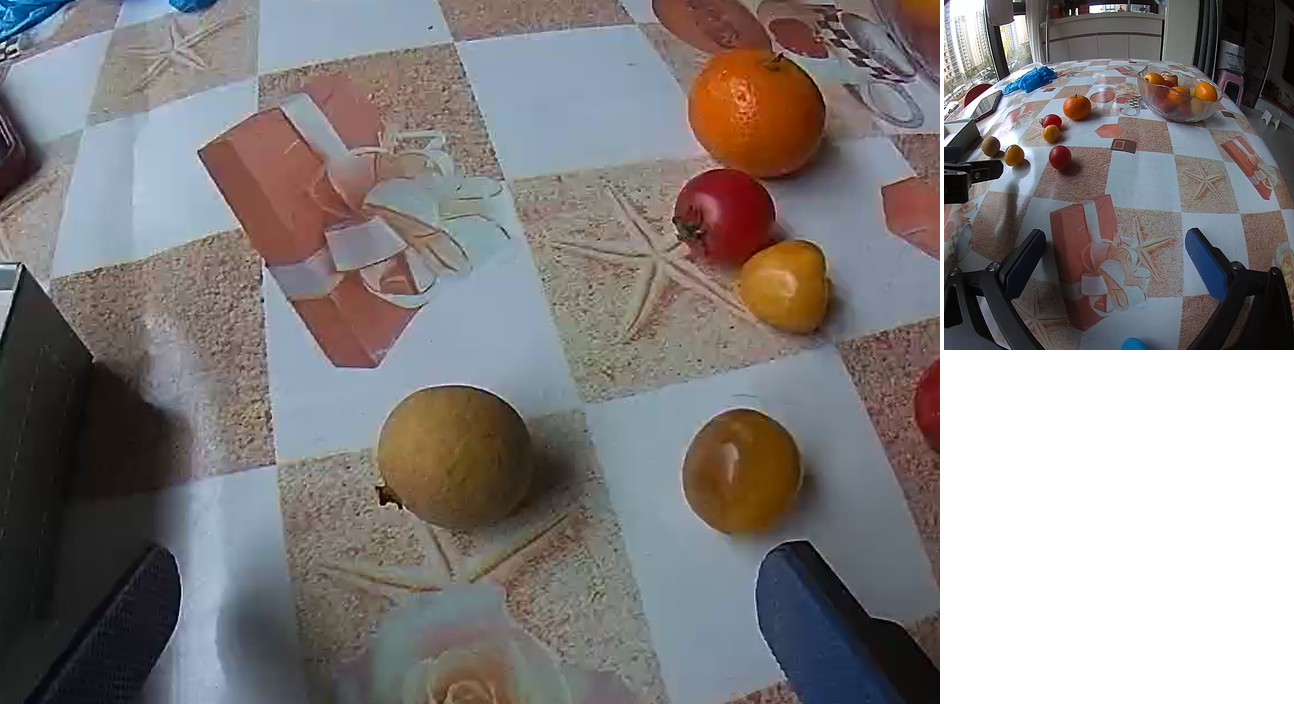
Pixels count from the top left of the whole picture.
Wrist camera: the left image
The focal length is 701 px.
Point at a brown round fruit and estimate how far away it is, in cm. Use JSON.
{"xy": [453, 471], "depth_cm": 11.4}
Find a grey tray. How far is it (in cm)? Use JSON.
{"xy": [5, 384], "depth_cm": 11.3}
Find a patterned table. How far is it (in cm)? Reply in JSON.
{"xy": [573, 44], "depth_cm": 21.1}
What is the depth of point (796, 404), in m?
0.142
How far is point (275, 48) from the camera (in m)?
0.215
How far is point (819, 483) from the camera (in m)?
0.132
